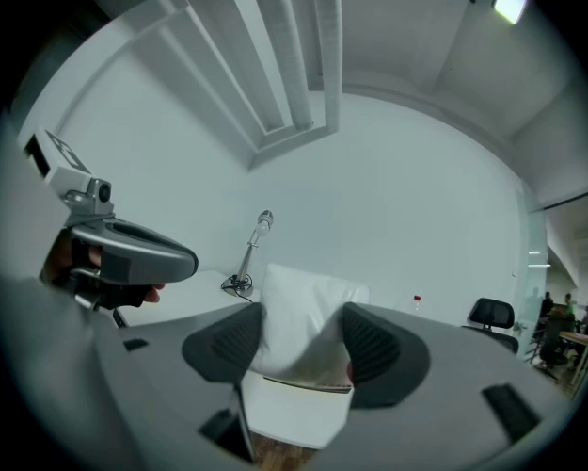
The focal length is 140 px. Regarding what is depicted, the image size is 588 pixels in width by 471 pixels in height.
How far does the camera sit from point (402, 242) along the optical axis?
2.117ft

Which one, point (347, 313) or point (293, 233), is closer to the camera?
point (347, 313)

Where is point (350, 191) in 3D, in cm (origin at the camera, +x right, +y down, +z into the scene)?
(31.6, -24.6, 74.4)

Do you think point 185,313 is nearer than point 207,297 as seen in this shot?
Yes

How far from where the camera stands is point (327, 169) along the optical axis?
792mm

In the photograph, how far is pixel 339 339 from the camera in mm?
87

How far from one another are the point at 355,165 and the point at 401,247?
0.539 m

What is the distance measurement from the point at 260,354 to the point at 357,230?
728mm

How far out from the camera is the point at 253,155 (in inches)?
36.16

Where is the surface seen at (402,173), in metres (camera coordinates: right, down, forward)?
(0.650, -0.371, 0.686)

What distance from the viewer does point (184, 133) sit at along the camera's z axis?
1.502 feet

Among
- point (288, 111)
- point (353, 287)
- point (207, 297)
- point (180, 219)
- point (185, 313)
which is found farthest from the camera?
point (288, 111)

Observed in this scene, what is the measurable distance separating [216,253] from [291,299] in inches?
34.60

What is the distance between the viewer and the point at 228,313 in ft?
0.245

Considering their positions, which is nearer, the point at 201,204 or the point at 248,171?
the point at 201,204

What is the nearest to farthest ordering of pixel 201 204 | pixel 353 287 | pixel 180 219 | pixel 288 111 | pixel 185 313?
pixel 353 287 → pixel 185 313 → pixel 180 219 → pixel 201 204 → pixel 288 111

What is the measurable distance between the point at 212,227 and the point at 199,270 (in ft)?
0.858

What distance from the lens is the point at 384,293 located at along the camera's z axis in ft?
2.079

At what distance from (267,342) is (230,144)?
94.4 cm

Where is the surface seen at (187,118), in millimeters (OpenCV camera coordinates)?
(-478, -518, 436)

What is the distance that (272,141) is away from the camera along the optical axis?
91.5 cm

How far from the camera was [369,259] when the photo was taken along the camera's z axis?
676 millimetres

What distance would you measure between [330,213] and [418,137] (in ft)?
2.953
